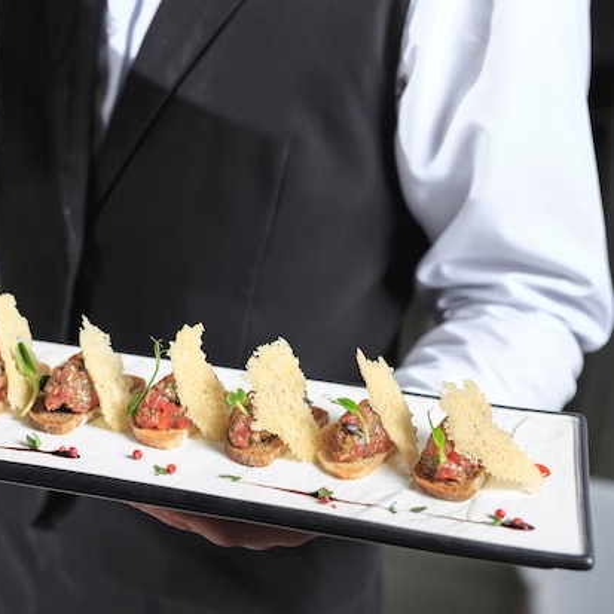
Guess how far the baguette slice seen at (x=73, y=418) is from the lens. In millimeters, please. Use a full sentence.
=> Along the camera's viewing axis, the baguette slice seen at (x=73, y=418) is 943 millimeters out.
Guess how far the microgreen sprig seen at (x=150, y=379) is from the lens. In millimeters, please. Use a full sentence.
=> Along the camera's viewing axis, the microgreen sprig seen at (x=150, y=379) is 968 millimeters out.
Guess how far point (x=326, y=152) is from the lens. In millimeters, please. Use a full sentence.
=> Along the camera's viewing axis, point (x=326, y=152) is 1050 millimeters out.
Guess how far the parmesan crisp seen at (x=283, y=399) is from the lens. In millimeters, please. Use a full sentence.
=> Along the camera's viewing axis, the parmesan crisp seen at (x=283, y=399) is 935 millimeters out.
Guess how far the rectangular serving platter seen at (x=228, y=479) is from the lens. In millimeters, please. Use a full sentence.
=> Along the camera's viewing axis, the rectangular serving platter seen at (x=228, y=479) is 910 millimeters out.
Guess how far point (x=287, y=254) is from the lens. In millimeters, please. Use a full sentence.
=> Along the camera's viewing axis, point (x=287, y=254) is 1084 millimeters out.
